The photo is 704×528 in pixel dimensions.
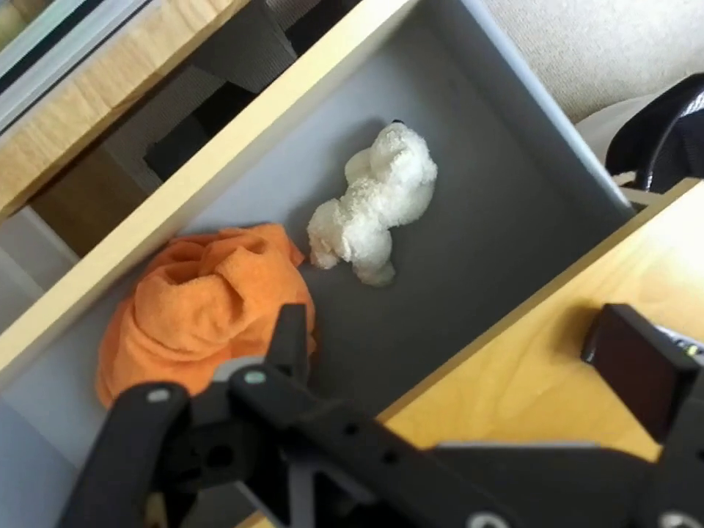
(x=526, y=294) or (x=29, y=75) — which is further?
(x=526, y=294)

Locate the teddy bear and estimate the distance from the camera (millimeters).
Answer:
(378, 198), 574 millimeters

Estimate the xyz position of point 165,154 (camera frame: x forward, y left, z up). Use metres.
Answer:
(1.127, 0.392, 0.231)

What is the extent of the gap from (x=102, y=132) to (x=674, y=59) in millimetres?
1135

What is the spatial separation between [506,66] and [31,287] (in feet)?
3.256

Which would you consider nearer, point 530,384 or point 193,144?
point 530,384

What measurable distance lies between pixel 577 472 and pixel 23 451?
820 mm

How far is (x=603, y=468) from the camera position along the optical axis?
91mm

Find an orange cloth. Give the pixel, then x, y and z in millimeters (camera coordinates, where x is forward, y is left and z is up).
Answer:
(204, 308), at (544, 150, -45)

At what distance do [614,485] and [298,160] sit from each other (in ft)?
1.950

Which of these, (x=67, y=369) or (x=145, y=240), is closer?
(x=145, y=240)

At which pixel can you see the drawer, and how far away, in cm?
(496,212), 65.0 cm

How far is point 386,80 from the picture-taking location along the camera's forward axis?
62.7 centimetres

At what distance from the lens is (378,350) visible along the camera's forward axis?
27.36 inches

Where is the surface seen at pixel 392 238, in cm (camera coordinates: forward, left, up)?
(66.5, -5.0, 3.1)

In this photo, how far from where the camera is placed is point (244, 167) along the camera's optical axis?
594 mm

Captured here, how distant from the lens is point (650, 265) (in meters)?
0.427

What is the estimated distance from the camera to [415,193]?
23.01 inches

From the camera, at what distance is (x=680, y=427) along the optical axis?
0.092 meters

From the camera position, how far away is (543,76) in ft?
3.726
